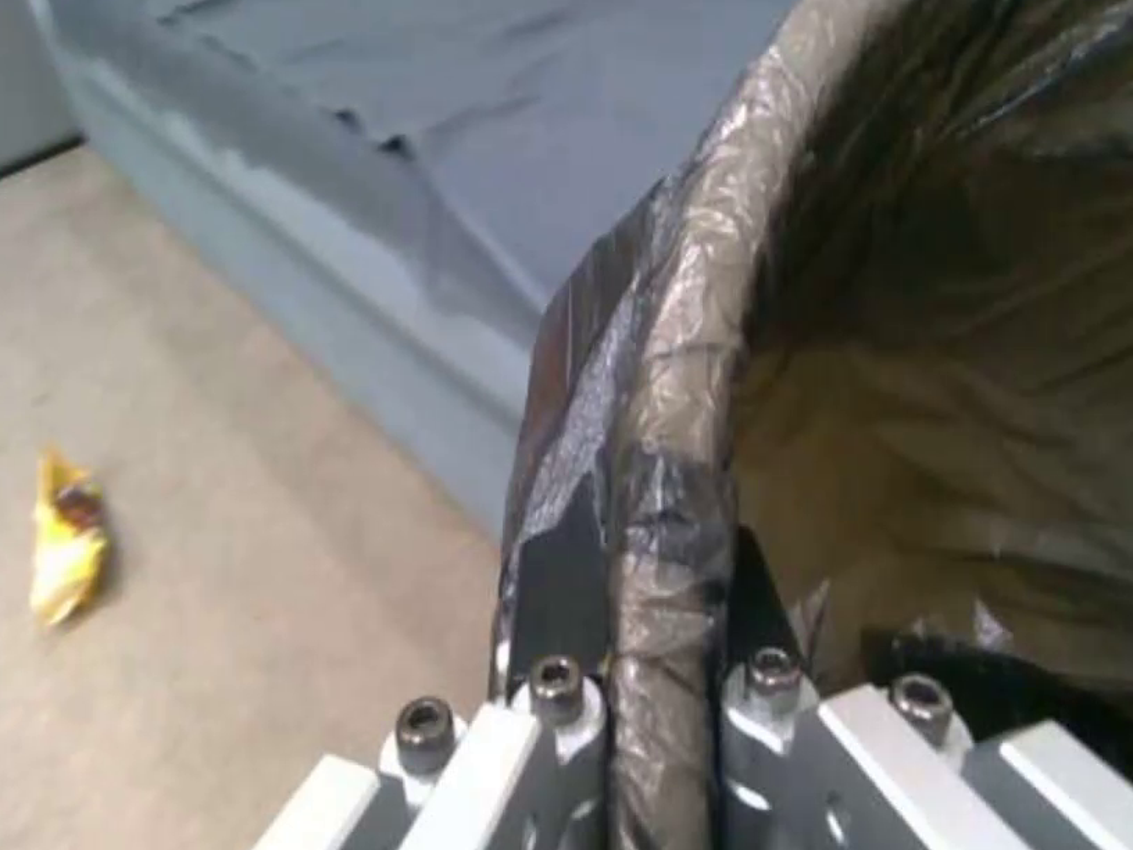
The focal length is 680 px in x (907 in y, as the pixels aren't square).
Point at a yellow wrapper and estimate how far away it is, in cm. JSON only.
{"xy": [67, 517], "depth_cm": 70.2}
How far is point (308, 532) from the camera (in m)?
0.683
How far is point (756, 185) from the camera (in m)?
0.123
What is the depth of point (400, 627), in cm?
62.5
